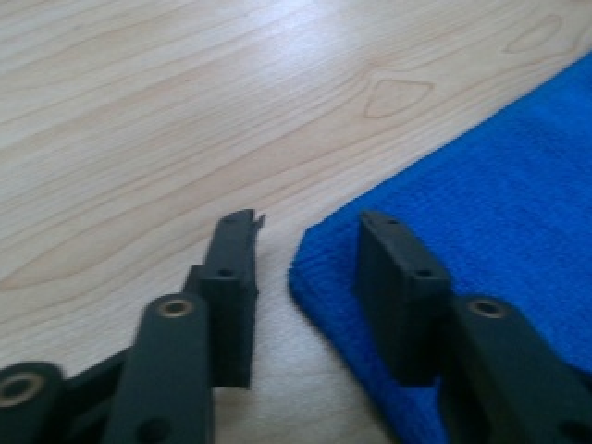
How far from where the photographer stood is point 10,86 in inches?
5.41

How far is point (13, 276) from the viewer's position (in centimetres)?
10.6

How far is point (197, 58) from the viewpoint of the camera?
150 millimetres

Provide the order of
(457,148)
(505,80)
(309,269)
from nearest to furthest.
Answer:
(309,269) < (457,148) < (505,80)

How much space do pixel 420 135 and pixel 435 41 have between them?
0.165 feet

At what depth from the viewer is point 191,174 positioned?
12.6 cm

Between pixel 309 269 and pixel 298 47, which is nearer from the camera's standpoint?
pixel 309 269

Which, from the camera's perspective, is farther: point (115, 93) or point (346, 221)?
point (115, 93)

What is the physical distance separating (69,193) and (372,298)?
9.6 centimetres

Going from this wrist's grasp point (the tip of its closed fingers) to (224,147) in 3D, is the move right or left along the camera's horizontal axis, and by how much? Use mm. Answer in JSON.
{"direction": "left", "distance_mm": 25}

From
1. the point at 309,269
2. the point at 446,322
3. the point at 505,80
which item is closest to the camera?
the point at 446,322

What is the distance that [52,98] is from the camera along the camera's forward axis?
136 mm

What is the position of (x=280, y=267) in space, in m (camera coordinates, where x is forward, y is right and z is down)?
(0.105, -0.004, 0.012)

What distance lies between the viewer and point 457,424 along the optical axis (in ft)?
0.217

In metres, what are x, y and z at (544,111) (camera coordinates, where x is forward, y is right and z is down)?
(0.137, 0.081, -0.036)

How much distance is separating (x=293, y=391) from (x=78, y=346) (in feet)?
0.184

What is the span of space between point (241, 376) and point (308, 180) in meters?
0.070

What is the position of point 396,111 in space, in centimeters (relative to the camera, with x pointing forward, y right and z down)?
(14.4, 3.5, -3.9)

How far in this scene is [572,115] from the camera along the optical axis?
136 millimetres

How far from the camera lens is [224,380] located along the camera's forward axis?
0.074 m

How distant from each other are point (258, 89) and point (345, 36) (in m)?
0.045

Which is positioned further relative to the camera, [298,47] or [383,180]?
[298,47]

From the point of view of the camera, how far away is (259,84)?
0.146 metres

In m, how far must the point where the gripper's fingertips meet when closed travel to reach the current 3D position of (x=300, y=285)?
0.019

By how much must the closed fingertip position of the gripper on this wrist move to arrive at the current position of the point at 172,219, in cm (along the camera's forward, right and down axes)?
(0.4, -3.8, -0.8)

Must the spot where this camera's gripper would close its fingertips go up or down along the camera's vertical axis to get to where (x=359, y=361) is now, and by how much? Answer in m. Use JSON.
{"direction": "down", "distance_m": 0.025}

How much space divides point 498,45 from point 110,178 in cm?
15.6
